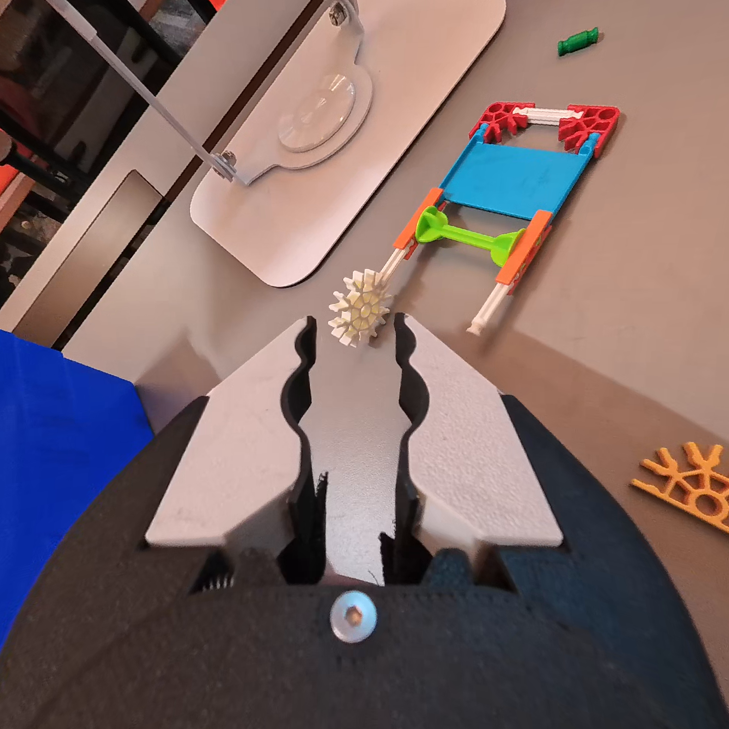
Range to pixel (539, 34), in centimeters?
That's 20.3 cm.

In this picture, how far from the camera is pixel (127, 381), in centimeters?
I'd say 27.1 cm.

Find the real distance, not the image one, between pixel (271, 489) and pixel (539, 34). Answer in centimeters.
approx 26.9 cm

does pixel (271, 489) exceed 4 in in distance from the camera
nope

